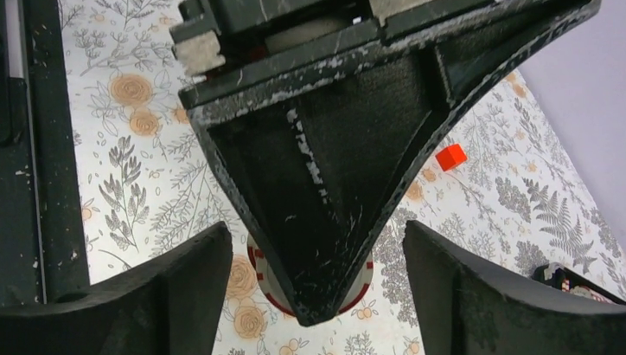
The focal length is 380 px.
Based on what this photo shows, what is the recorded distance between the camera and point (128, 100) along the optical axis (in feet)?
1.230

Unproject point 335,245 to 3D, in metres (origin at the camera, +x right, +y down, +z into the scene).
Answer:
(0.007, 0.021, 0.114)

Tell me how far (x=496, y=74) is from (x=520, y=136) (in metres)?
0.582

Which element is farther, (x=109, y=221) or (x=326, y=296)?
(x=109, y=221)

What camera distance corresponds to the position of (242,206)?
0.100 metres

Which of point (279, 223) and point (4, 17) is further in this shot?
point (4, 17)

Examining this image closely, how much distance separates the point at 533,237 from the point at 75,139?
1.829 ft

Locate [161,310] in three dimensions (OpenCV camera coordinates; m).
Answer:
(-0.035, 0.030, 0.085)

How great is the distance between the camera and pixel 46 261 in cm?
29.2

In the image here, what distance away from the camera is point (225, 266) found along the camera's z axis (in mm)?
140

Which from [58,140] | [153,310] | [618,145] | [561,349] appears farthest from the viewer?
[618,145]

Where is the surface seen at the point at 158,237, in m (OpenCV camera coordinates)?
(-0.136, 0.053, 0.329)

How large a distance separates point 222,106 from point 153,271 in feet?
0.145

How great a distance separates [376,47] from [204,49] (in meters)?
0.037

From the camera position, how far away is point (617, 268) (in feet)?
1.783

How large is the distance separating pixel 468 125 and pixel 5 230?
55.3 centimetres

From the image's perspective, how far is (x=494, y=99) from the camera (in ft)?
2.007

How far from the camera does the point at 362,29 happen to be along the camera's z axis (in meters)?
0.083

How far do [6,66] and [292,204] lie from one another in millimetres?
371

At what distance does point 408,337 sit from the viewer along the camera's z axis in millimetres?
374

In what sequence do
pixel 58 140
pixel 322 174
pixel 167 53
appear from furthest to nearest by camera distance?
pixel 167 53 → pixel 58 140 → pixel 322 174

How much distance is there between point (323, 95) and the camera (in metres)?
0.098

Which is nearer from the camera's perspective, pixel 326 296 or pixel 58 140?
pixel 326 296
